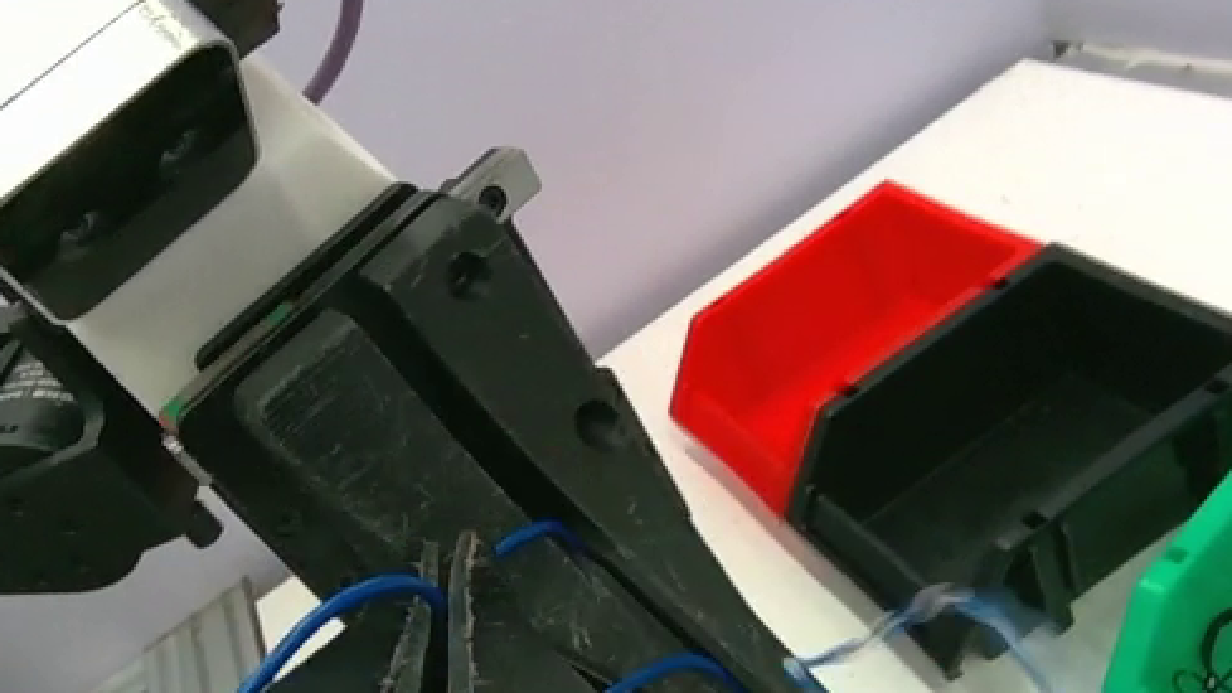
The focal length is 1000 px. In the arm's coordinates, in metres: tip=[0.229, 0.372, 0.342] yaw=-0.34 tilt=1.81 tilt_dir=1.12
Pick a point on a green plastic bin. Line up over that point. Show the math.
Green plastic bin: at (1162, 691)
Spot straight below the gripper: below the picture
Offset right in the picture ≈ 0.140 m
Offset up in the picture ≈ 0.125 m
Picture right, in the arm's axes = (cos(yaw), sin(yaw)) = (cos(-0.34), sin(-0.34)) = (0.943, -0.333)
Picture up, in the arm's axes = (-sin(yaw), cos(yaw)) = (0.333, 0.943)
Move = offset right × picture right + offset up × picture up = 0.140 × (0.943, -0.333) + 0.125 × (0.333, 0.943) = (0.174, 0.071) m
Target = tip + move = (0.229, 0.372) + (0.174, 0.071) = (0.403, 0.443) m
Length of the move = √(0.174² + 0.071²) = 0.188 m
Lined up before moving (within 0.02 m)? 0.188 ≥ 0.02, so no
